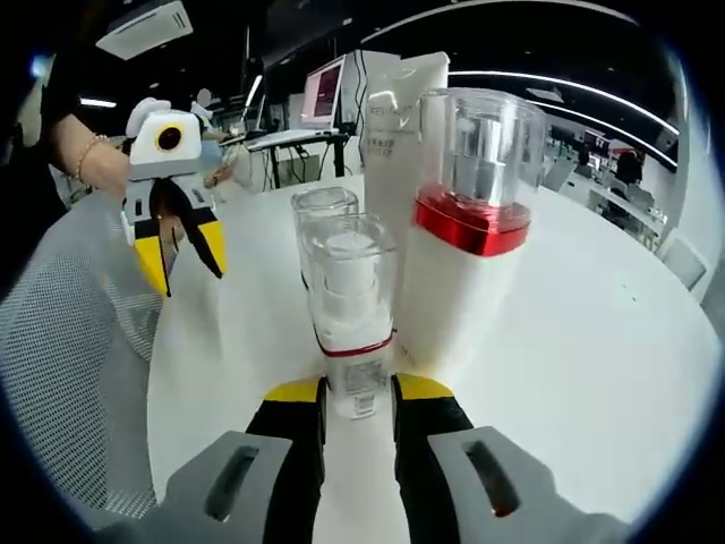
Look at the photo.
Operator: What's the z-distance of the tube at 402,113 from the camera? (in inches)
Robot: 3.4 inches.
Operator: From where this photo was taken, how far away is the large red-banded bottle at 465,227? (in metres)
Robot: 0.066 metres.
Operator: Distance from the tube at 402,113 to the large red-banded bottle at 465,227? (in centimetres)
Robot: 6.2 centimetres.
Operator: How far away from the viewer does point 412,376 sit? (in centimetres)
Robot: 10.4 centimetres.
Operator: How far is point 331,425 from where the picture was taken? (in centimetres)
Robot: 12.9 centimetres.
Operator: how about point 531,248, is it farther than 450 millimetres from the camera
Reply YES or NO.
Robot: NO.
